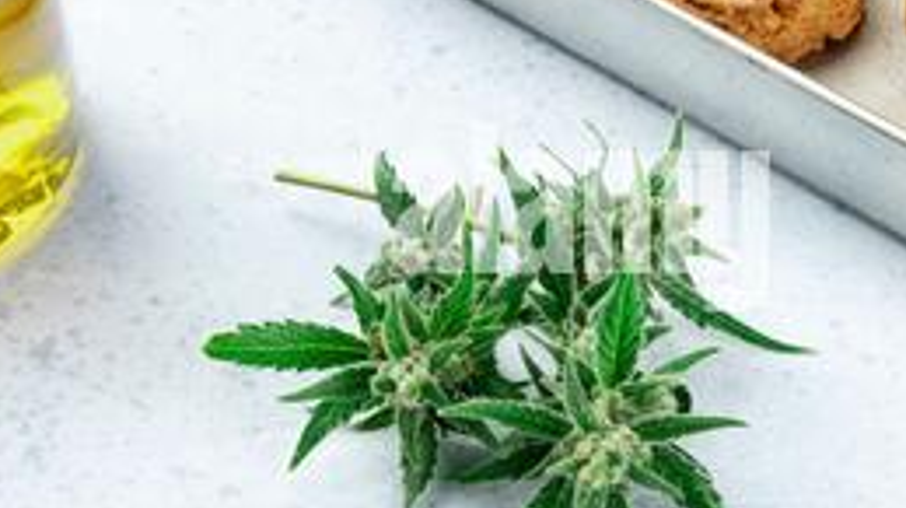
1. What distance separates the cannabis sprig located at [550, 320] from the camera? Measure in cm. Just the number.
91.5
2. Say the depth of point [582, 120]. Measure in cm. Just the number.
101.2
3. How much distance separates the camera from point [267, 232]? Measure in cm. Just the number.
98.6
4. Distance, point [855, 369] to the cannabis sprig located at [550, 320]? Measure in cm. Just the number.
7.1
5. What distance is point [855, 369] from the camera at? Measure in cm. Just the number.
94.4
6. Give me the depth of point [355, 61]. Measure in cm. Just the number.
103.6
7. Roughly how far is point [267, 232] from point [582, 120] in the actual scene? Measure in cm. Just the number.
7.8
